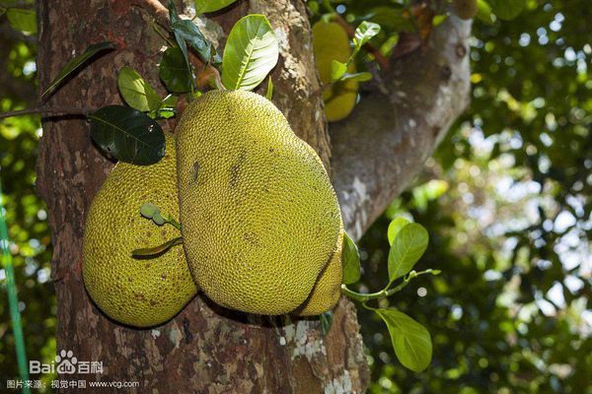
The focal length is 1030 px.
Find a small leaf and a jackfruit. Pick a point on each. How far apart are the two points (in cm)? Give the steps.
Small leaf: at (127, 134), depth ≈ 164.5 cm
Jackfruit: at (252, 203), depth ≈ 147.6 cm
Gap across the image ≈ 23.3 cm
Depth gap = 164.5 − 147.6 = 16.9 cm
Straight-line distance = √(gap across the image² + depth gap²) = √(23.3² + 16.9²) = 28.8 cm
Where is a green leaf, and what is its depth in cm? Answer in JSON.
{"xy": [249, 53], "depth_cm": 171.7}
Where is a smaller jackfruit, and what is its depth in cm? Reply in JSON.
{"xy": [131, 233], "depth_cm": 156.3}
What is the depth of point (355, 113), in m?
2.70
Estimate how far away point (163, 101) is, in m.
1.73
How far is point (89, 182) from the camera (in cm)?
177.5
